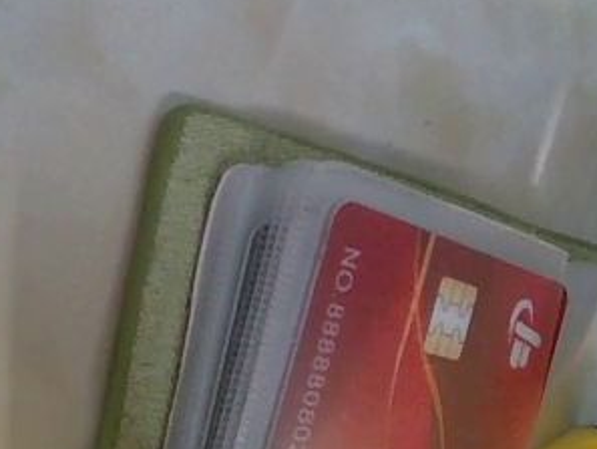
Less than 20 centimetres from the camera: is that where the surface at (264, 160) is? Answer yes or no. yes
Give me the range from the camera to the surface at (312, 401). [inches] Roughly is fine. roughly 4 inches
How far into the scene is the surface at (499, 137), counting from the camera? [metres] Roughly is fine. roughly 0.14 metres
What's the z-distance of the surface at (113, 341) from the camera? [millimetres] roughly 90 millimetres
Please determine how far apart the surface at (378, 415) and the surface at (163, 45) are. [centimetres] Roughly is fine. roughly 6 centimetres
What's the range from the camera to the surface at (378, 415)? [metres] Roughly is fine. roughly 0.11 metres
